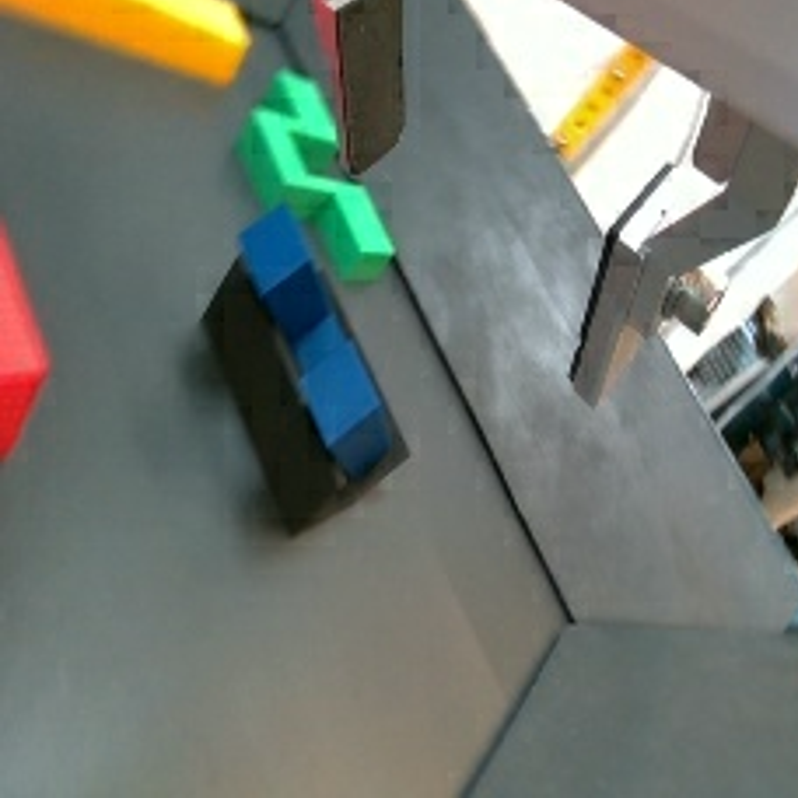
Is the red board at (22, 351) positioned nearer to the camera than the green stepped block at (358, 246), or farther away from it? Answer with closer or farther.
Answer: closer
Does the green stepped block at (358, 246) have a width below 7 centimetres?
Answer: Yes.
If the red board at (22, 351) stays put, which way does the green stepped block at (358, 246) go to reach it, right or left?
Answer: left
